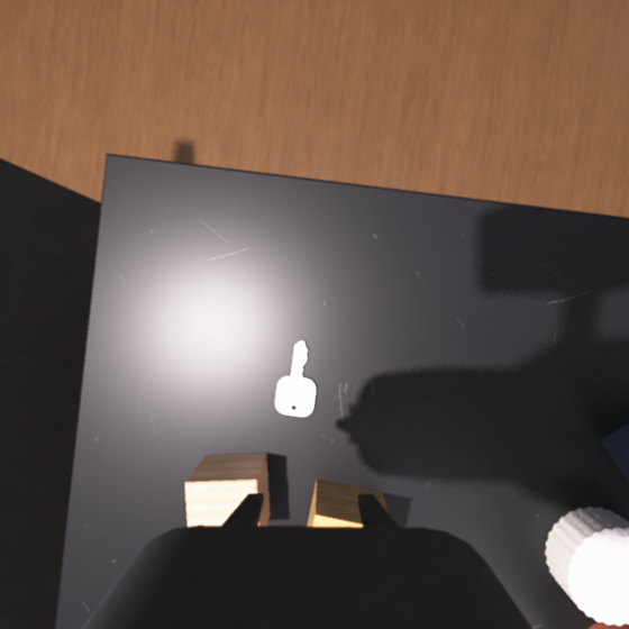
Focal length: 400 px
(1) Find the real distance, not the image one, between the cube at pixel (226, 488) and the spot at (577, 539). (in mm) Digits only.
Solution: 216
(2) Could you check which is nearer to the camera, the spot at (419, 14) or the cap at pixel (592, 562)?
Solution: cap at pixel (592, 562)
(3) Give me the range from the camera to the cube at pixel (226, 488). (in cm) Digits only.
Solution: 22.4
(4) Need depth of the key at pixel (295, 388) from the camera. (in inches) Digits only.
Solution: 10.2
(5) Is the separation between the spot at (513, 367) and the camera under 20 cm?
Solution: no
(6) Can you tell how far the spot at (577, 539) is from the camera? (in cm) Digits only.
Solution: 24.2
